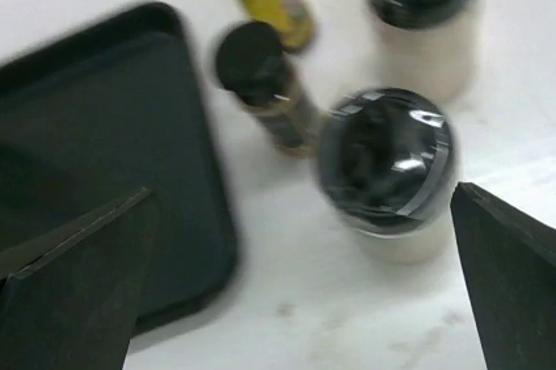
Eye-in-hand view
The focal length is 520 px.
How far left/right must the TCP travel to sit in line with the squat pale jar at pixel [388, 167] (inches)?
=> 1.3 inches right.
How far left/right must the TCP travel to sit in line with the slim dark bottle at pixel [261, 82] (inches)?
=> 0.9 inches left.
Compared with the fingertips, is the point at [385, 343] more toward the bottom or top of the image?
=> Bottom.
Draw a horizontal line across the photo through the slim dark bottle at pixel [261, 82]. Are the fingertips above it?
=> No.
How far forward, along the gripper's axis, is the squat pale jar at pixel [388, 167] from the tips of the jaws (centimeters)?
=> 4.2 centimeters.
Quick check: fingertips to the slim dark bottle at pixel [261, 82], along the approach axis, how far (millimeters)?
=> 103 millimeters.
